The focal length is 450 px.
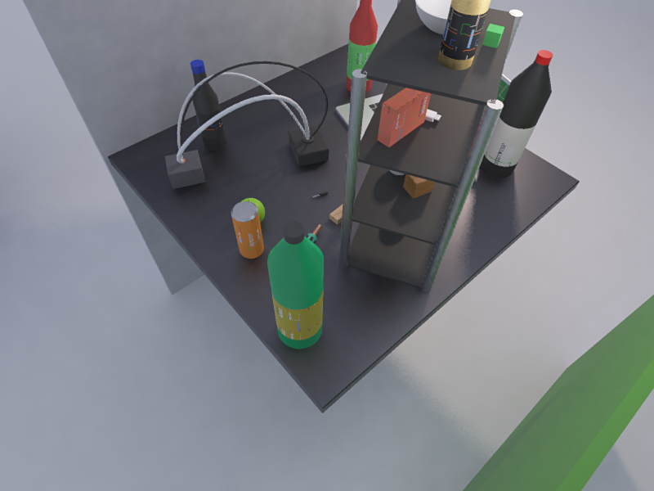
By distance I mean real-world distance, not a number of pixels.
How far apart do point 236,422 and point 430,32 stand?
4.117 feet

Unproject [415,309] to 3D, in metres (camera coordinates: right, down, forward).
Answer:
(0.180, 0.130, 0.923)

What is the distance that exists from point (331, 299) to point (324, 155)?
40.9cm

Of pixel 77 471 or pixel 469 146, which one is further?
pixel 77 471

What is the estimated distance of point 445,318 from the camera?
1.687 m

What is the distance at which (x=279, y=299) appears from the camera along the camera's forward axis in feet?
2.400

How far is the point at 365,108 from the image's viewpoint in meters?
1.289

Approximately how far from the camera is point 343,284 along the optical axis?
0.955 meters

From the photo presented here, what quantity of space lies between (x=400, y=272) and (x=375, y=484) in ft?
2.494

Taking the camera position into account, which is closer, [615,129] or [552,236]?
[552,236]

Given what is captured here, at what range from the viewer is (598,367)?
3.328 feet

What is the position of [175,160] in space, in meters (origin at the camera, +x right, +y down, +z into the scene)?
(-0.365, -0.204, 1.093)

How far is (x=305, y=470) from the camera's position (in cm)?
137.4

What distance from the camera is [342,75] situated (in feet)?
4.601

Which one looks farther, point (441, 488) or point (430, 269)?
point (441, 488)

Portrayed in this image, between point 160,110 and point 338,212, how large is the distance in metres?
0.556

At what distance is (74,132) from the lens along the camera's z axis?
7.411 feet
